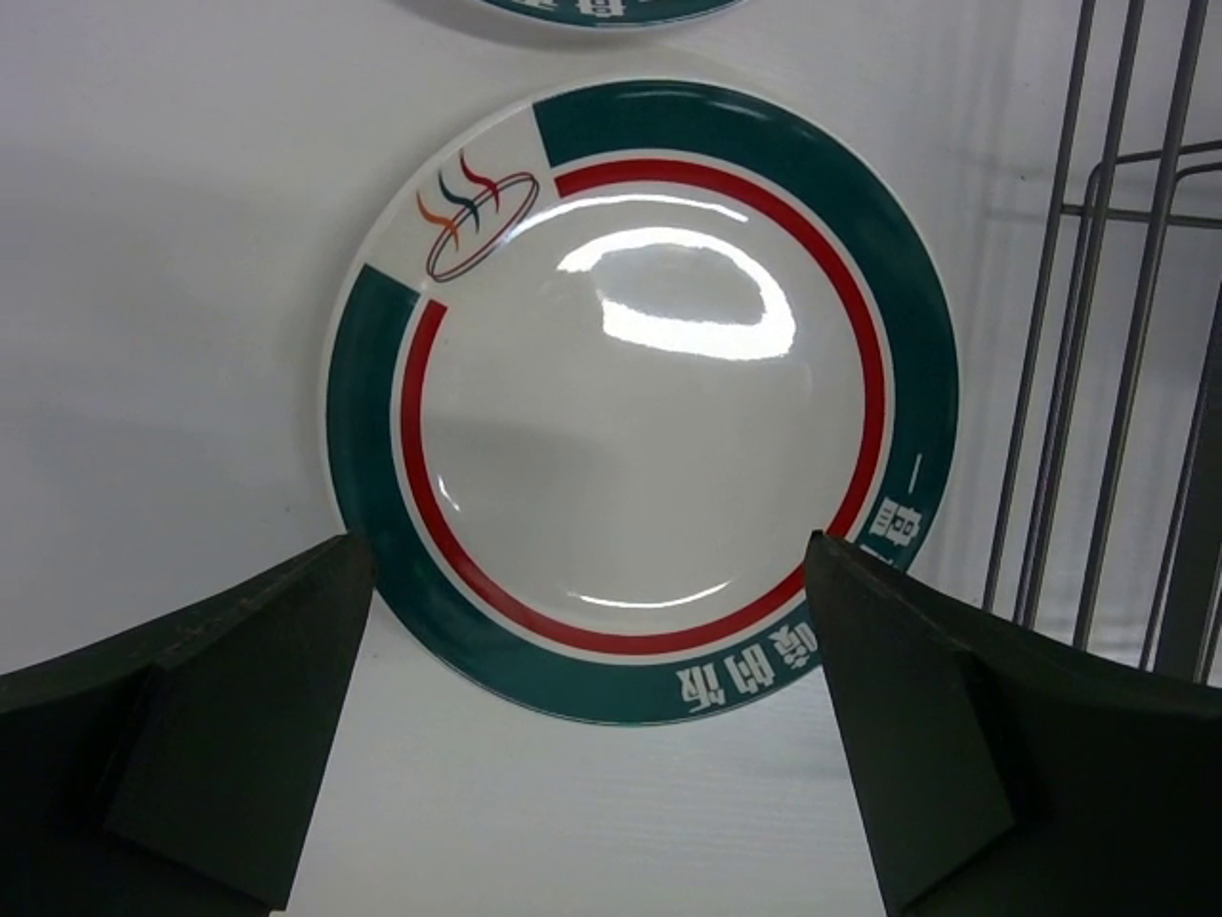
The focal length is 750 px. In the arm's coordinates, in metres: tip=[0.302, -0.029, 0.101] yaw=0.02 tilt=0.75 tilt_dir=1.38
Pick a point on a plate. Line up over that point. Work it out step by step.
Plate: pixel (642, 335)
Going straight down, the gripper lands at: (540, 477)
Error right in the image ≈ 0.033 m
Error up in the image ≈ 0.044 m
Image right, in the arm's axes = (cos(yaw), sin(yaw)) = (cos(0.02), sin(0.02)) = (1.000, 0.020)
Image up, in the arm's axes = (-sin(yaw), cos(yaw)) = (-0.020, 1.000)
Move = error right * image right + error up * image up = 0.033 * (1.000, 0.020) + 0.044 * (-0.020, 1.000) = (0.032, 0.045) m
Target = tip + move = (0.302, -0.029) + (0.032, 0.045) = (0.334, 0.016) m
Length of the move = sqrt(0.032^2 + 0.045^2) = 0.055 m
Lined up before the move (within 0.02 m)? 0.055 >= 0.02, so no
